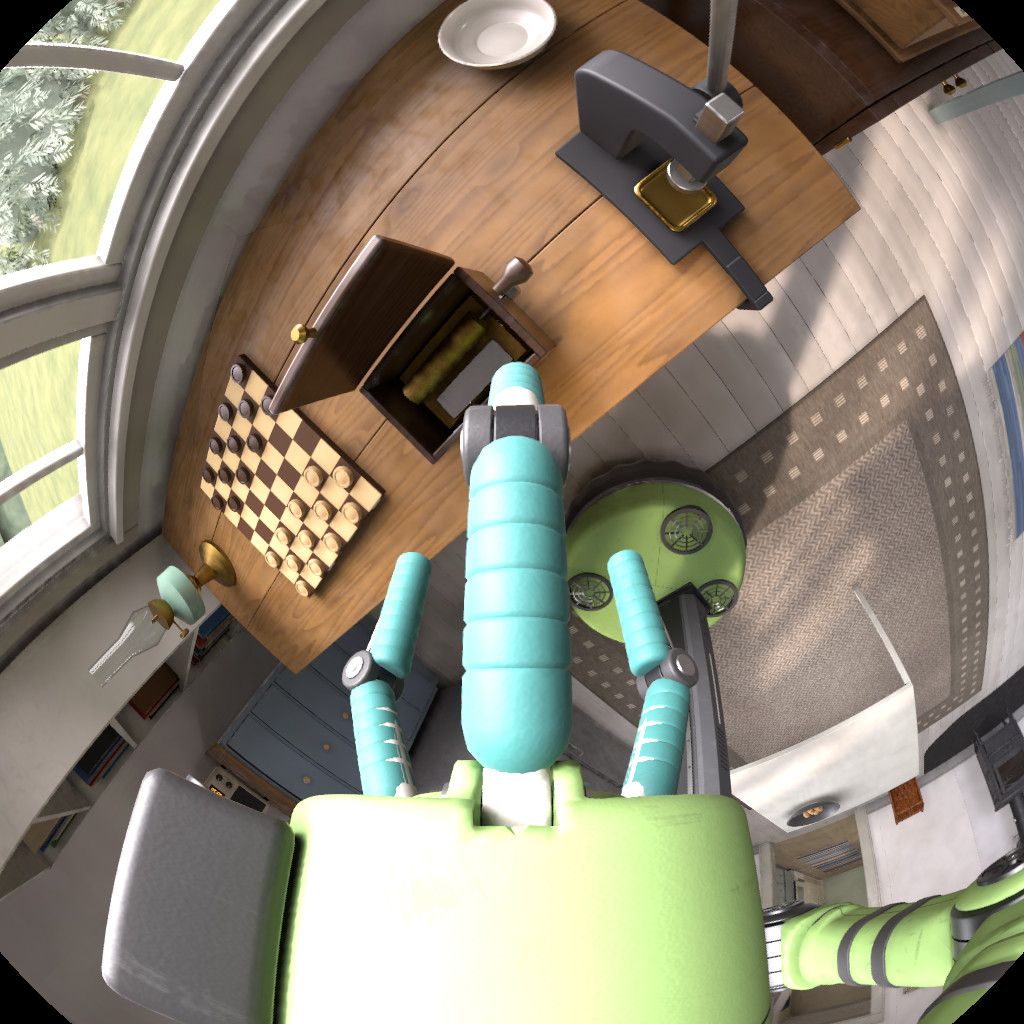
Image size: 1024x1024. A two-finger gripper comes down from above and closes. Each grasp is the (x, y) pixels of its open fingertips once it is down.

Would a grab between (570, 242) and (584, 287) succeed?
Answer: No

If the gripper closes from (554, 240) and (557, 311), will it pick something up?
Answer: No

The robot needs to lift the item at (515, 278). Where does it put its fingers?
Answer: [[512, 243], [518, 313]]

